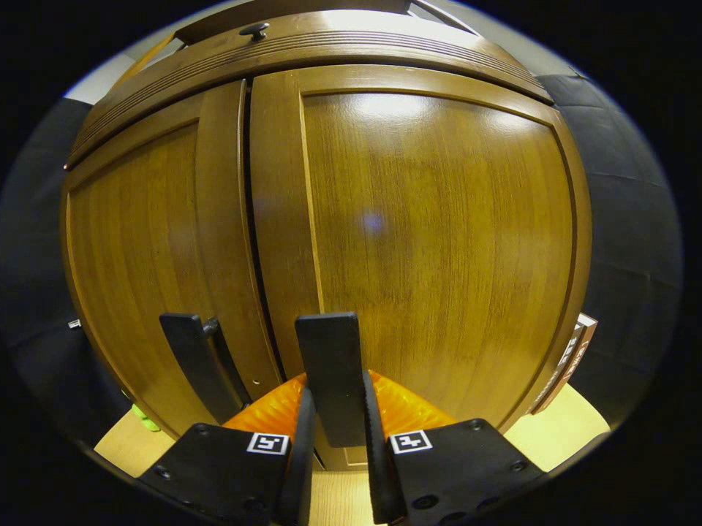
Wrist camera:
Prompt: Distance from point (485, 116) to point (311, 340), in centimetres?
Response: approximately 20.1 centimetres

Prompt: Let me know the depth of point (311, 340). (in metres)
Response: approximately 0.109 metres

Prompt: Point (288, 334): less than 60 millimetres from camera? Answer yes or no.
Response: no

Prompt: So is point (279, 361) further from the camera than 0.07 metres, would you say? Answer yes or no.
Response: yes

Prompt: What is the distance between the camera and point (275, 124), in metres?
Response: approximately 0.107 metres

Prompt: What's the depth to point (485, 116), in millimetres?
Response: approximately 116 millimetres

